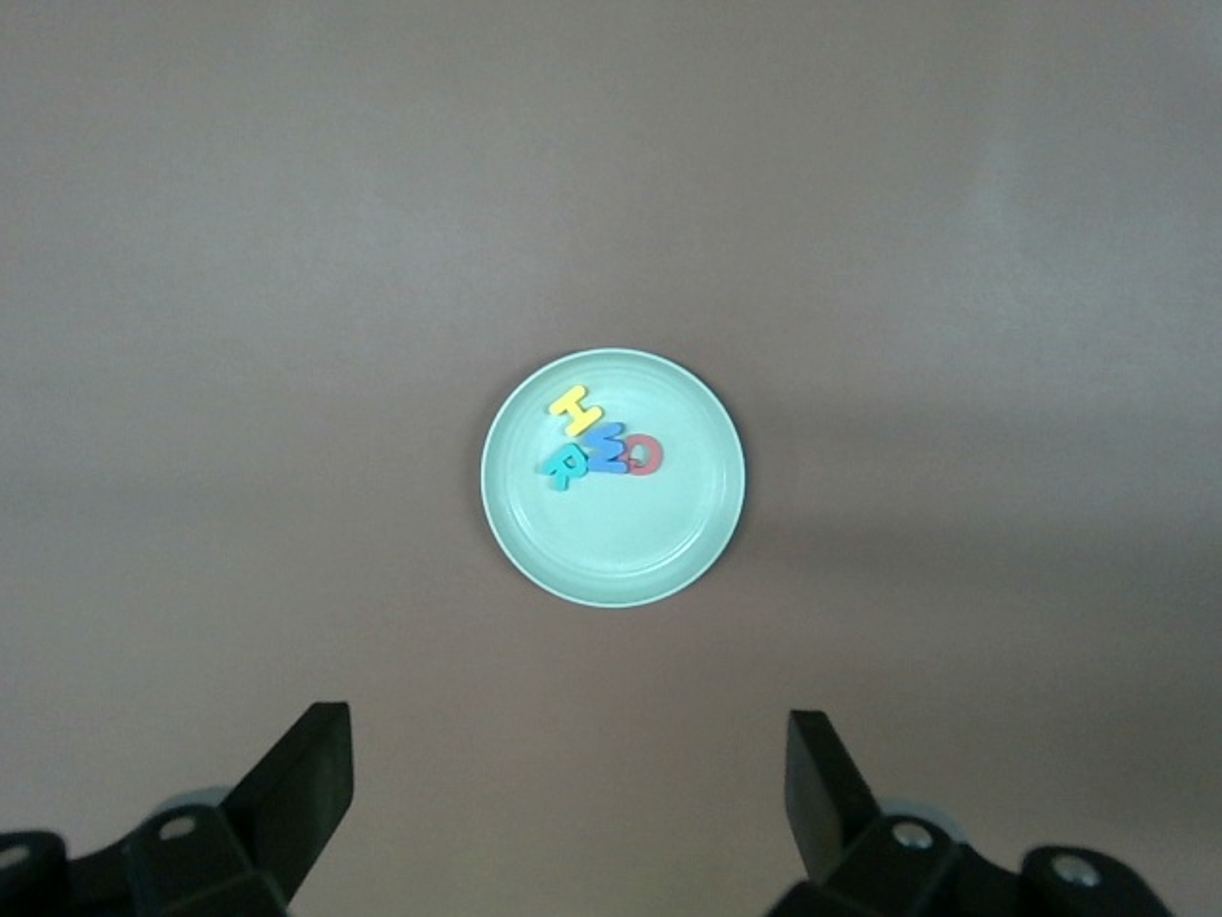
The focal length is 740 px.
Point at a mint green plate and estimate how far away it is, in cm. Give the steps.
Pixel: (613, 539)
Opposite edges: (482, 478), (743, 478)
Span in pixels = 743 − 482 = 261 px
Real span ≈ 19.9 cm
Distance from the camera = focal length × real span / span in pixels = 740 × 19.9 / 261 = 56.4 cm
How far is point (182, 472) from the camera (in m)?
0.59
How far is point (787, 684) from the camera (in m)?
0.61
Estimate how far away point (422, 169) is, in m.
0.55
